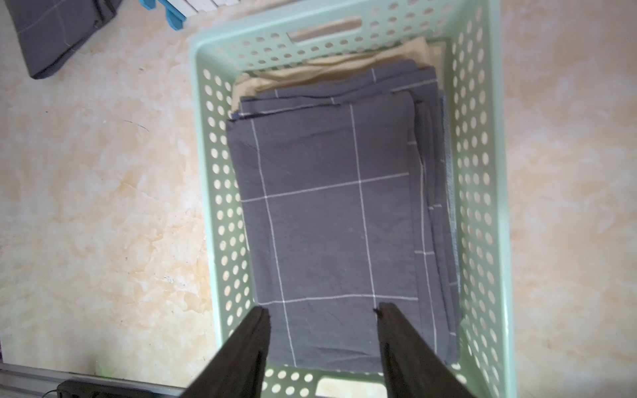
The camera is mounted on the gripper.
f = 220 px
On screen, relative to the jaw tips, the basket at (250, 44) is higher.
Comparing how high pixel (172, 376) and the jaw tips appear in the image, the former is lower.
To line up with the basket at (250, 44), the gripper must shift left.
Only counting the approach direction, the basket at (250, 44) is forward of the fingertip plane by 185 mm.
